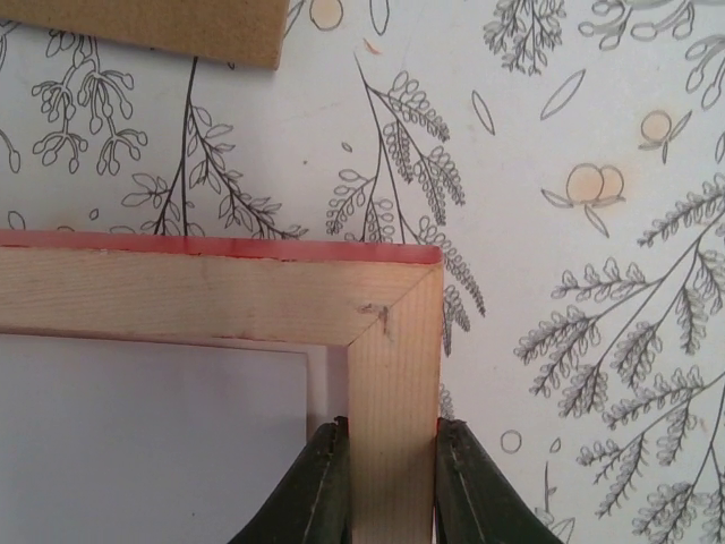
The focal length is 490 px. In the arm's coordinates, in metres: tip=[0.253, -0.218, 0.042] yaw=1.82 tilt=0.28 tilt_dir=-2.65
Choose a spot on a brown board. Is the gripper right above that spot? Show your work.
Brown board: at (228, 31)
Going straight down, the gripper lands at: (399, 379)
Gap right in the picture ≈ -0.039 m
Gap up in the picture ≈ 0.086 m
Picture right, in the arm's axes = (cos(yaw), sin(yaw)) = (cos(1.82), sin(1.82)) = (-0.247, 0.969)
Picture up, in the arm's axes = (-sin(yaw), cos(yaw)) = (-0.969, -0.247)
Move = gap right × picture right + gap up × picture up = -0.039 × (-0.247, 0.969) + 0.086 × (-0.969, -0.247) = (-0.074, -0.059) m
New position = tip + move = (0.253, -0.218) + (-0.074, -0.059) = (0.179, -0.277) m
Length of the move = √((-0.074)² + (-0.059)²) = 0.095 m
Lined up (within 0.02 m)? 0.095 ≥ 0.02, so no
